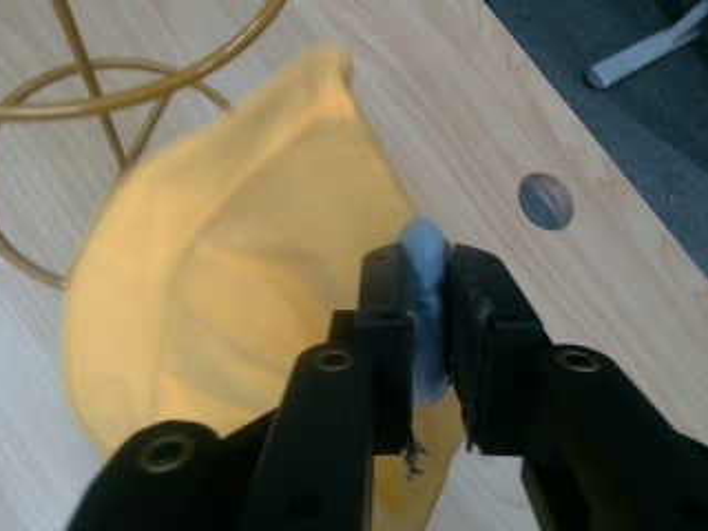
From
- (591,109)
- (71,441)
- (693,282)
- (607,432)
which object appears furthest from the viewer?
(591,109)

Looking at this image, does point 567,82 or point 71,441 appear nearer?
point 71,441

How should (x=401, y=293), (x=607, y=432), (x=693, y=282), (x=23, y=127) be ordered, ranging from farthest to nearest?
(x=693, y=282), (x=23, y=127), (x=401, y=293), (x=607, y=432)

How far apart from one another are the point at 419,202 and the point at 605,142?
110.7 cm

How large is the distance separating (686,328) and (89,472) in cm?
42.1

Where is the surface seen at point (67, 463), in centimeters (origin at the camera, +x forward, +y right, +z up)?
(25.2, -14.7, -10.2)

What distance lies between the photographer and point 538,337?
7.5 cm

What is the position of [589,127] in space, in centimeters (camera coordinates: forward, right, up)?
(122.9, 62.0, 36.4)

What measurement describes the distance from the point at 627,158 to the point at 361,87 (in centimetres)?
113.3

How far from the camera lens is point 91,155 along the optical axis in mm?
301

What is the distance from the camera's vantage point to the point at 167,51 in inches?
13.12

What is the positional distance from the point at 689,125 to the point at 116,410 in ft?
5.243

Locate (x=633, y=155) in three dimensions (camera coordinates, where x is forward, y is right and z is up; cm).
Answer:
(123.5, 74.5, 29.2)

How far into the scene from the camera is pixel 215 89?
333 millimetres

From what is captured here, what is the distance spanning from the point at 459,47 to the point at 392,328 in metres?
0.382

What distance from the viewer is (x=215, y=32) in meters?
0.347

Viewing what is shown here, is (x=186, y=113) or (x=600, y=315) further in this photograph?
(x=600, y=315)

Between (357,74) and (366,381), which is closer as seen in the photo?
(366,381)

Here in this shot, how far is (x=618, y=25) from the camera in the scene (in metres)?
1.378

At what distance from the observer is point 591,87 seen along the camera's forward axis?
50.12 inches

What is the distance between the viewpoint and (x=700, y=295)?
0.379 metres

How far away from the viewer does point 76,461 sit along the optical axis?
0.830 feet

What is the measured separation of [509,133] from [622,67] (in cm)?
117.3
